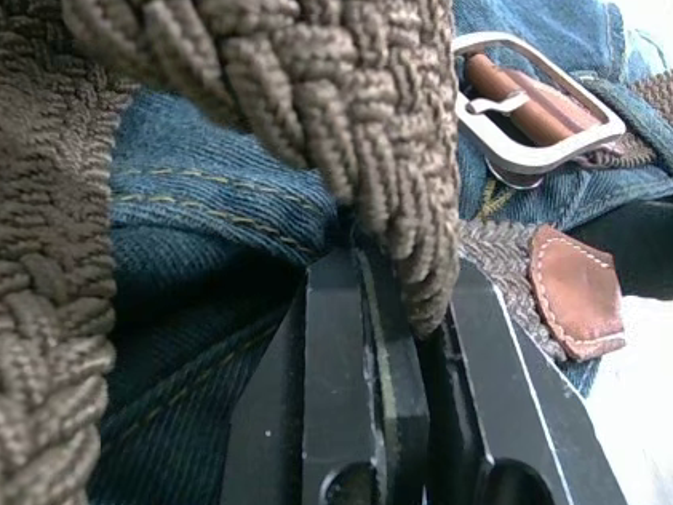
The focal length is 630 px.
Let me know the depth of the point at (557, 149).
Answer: 14.7 centimetres.
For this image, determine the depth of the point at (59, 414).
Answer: 6.1 centimetres.
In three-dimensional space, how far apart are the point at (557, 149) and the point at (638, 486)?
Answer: 9.4 centimetres.
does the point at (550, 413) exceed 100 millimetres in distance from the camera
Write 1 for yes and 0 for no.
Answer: 0
